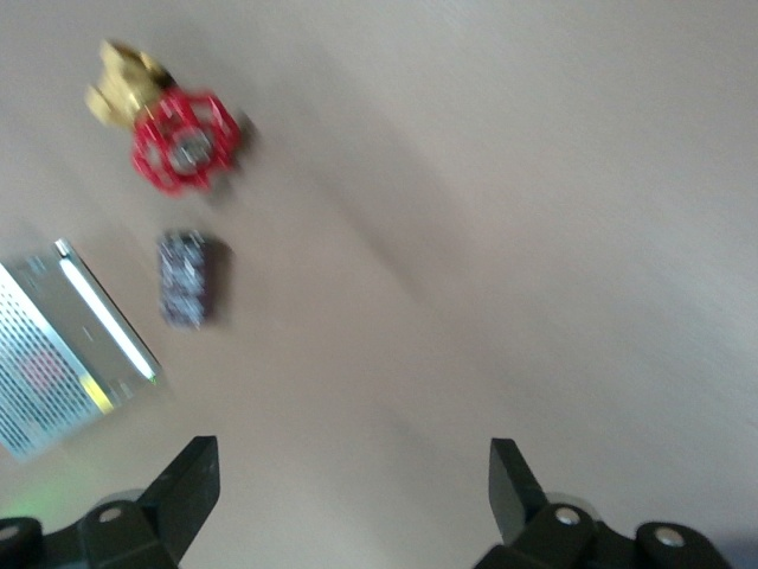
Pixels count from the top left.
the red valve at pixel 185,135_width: 4.7 cm
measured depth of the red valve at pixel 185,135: 20.3 cm
